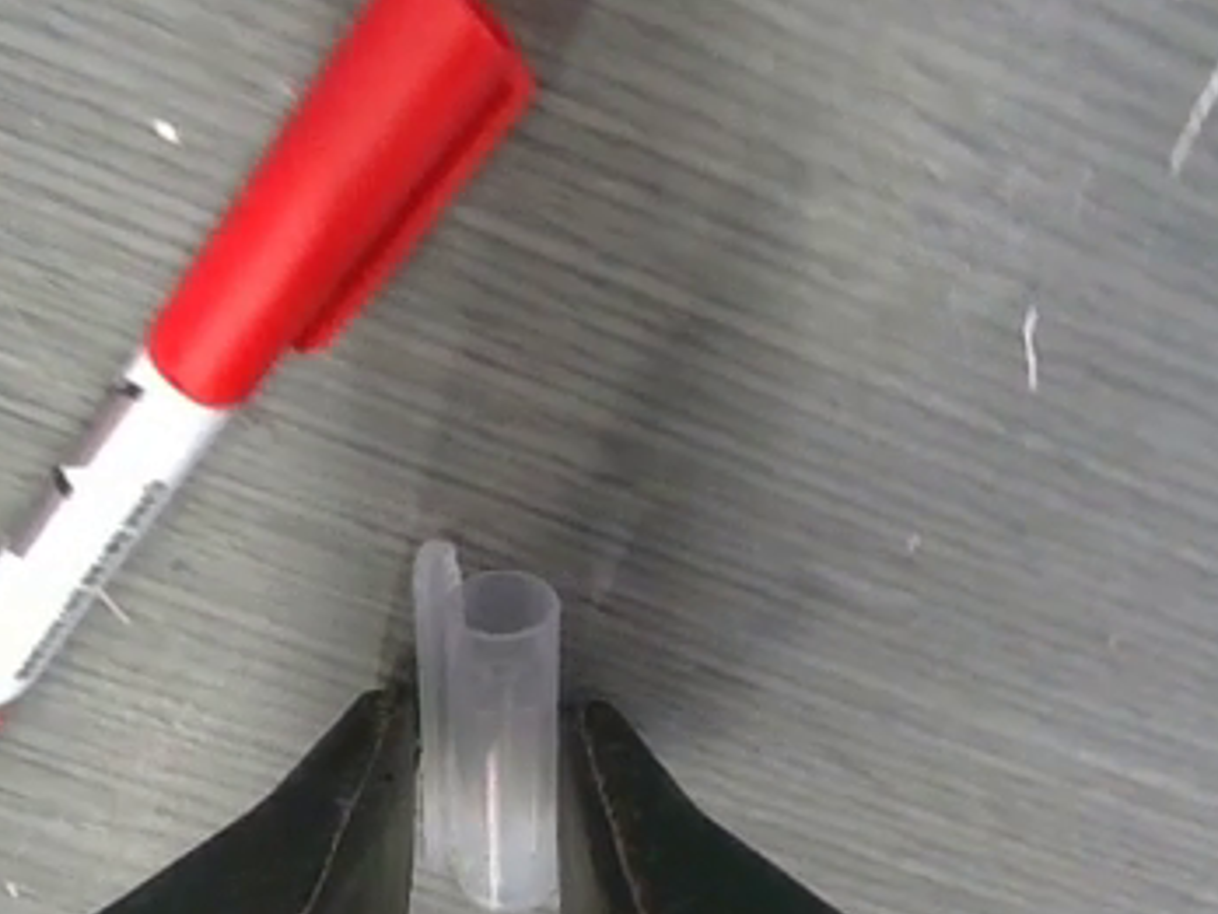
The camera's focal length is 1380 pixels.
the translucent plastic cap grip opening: 1.4 centimeters
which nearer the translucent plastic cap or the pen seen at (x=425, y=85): the pen
